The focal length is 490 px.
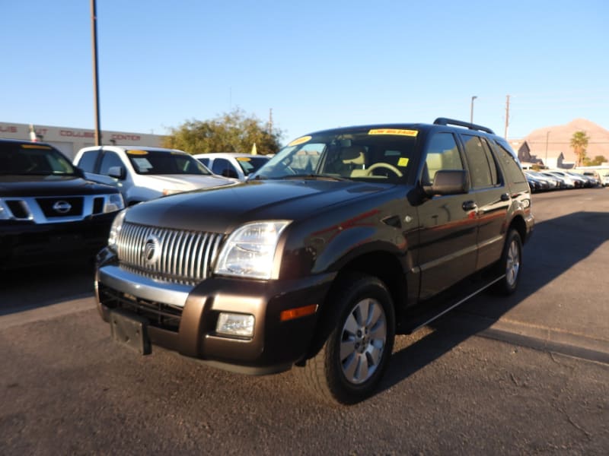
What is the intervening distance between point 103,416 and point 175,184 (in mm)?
5603

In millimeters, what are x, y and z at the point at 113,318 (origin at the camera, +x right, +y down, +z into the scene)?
(-1122, 533, 2865)

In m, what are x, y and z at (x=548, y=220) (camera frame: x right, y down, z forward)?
(6.95, -0.21, 13.92)

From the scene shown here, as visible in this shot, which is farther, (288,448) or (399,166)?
(399,166)

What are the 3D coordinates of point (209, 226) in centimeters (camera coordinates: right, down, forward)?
(-52, -1, 267)

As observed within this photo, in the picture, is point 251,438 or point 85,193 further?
point 85,193

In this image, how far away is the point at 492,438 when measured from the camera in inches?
103

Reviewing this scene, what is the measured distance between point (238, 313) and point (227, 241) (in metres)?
0.40

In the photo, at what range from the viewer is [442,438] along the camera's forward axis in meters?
2.60

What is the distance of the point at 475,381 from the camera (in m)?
3.31

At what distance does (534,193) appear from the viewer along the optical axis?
108 feet

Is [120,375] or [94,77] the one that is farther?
[94,77]

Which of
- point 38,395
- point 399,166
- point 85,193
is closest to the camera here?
point 38,395

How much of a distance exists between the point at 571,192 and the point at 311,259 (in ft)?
119

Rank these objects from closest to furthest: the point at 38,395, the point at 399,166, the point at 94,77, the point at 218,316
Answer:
1. the point at 218,316
2. the point at 38,395
3. the point at 399,166
4. the point at 94,77

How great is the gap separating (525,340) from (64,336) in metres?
3.85

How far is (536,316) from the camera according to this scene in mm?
4832

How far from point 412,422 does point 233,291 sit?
128 cm

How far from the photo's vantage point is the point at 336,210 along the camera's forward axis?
9.14ft

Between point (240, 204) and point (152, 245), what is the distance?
563 millimetres

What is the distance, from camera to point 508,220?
5.22 meters

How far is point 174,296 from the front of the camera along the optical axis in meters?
2.55

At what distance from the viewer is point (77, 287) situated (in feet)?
18.2
